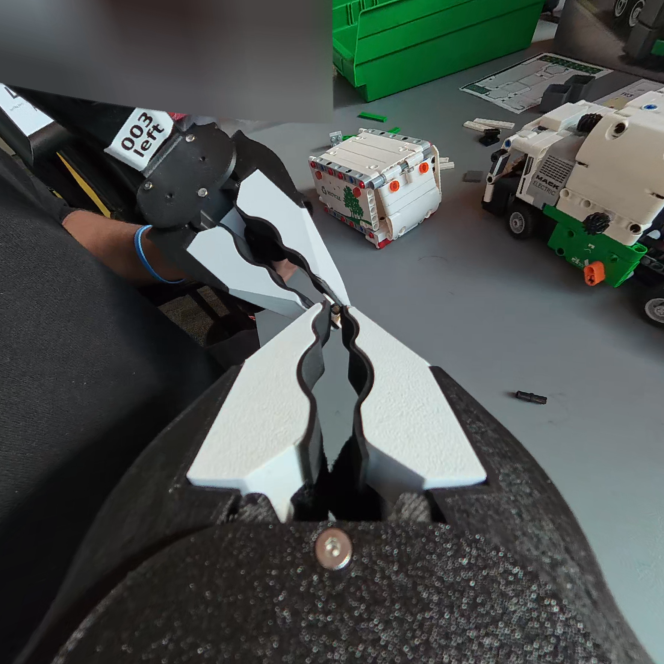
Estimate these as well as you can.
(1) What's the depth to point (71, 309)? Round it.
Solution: 20 centimetres
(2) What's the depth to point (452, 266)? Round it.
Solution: 26 centimetres
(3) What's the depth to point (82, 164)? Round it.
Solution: 63 centimetres
